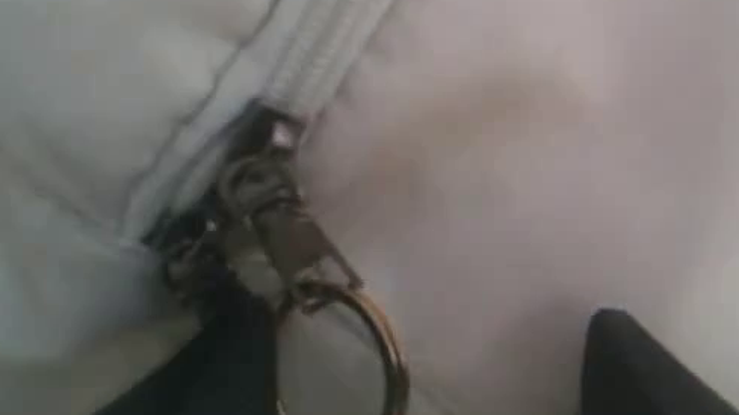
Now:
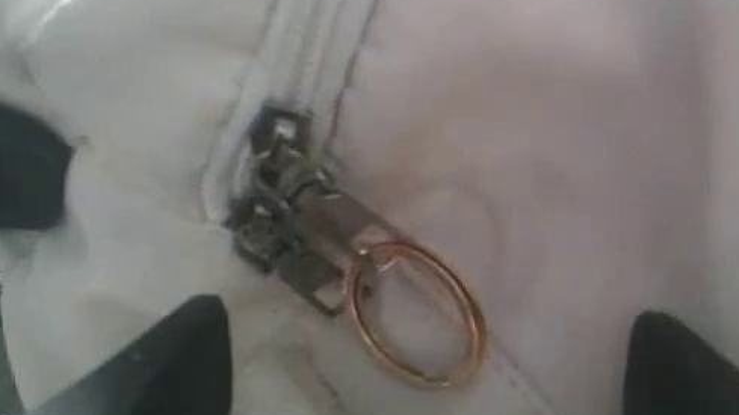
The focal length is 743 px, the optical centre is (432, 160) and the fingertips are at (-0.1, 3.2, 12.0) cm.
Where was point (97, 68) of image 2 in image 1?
[51, 30]
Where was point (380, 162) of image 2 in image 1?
[355, 182]
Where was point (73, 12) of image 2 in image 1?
out of view
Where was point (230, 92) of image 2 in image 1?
[204, 84]
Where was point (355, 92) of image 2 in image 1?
[346, 102]
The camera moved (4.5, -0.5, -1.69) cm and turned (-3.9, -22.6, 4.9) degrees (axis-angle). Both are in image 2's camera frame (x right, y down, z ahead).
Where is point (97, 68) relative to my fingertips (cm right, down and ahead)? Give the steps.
Same point in image 1: (51, 30)
Lens distortion: small
With the camera's turn undone = (51, 30) rotated by (3.9, 22.6, -4.9) degrees = (360, 12)
Disparity in x = 360 − 97 = 263 px
Pixels from centre = 360 − 432 = -72 px
Depth = (focal length × move right − pixels from centre × move ahead) ÷ disparity = (743 × 4.5 − (-72) × (-1.69)) ÷ 263 = (3343.5 − 121.68) ÷ 263 = 3221.82 ÷ 263 = 12.3 cm
Right of the camera = (x − centre x) × depth ÷ focal length = (97 − 432) × 12.3 ÷ 743 = -5.5 cm
Down from the camera = (y − centre y) × depth ÷ focal length = (68 − 160) × 12.3 ÷ 743 = -1.5 cm
From the fingertips = (right, down, depth) − fingertips = (-5.5, -1.5, 12.3) − (-0.1, 3.2, 12.0) = (-5.4, -4.7, 0.3) cm
Between the fingers? no
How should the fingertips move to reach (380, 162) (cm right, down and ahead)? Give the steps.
Same point in image 1: (355, 182)
Lens distortion: small
With the camera's turn undone = (355, 182) rotated by (3.9, 22.6, -4.9) degrees = (654, 124)
Disparity in x = 654 − 380 = 274 px
Pixels from centre = 654 − 432 = 222 px
Depth = (focal length × move right − pixels from centre × move ahead) ÷ disparity = (743 × 4.5 − 222 × (-1.69)) ÷ 274 = (3343.5 − (-375.18)) ÷ 274 = 3718.68 ÷ 274 = 13.6 cm
Right of the camera = (x − centre x) × depth ÷ focal length = (380 − 432) × 13.6 ÷ 743 = -1.0 cm
Down from the camera = (y − centre y) × depth ÷ focal length = (162 − 160) × 13.6 ÷ 743 = 0.0 cm
From the fingertips = (right, down, depth) − fingertips = (-1.0, 0.0, 13.6) − (-0.1, 3.2, 12.0) = (-0.9, -3.2, 1.6) cm
Between the fingers? no
